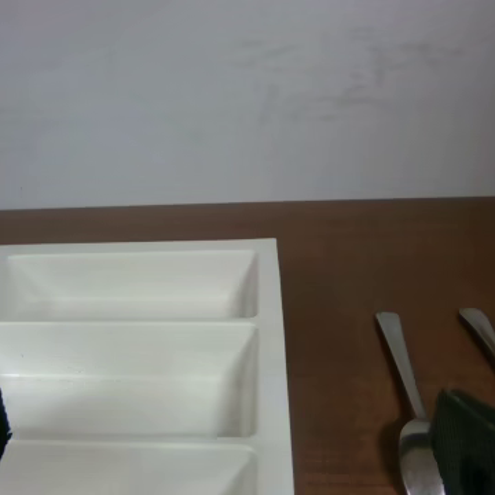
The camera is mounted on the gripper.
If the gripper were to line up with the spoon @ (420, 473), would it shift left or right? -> right
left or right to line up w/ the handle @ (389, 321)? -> right
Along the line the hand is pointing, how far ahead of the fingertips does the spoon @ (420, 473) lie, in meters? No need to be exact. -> 0.11
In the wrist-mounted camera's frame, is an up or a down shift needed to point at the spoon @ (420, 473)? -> down
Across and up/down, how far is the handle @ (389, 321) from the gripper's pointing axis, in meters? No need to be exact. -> 0.15 to the right, 0.14 down
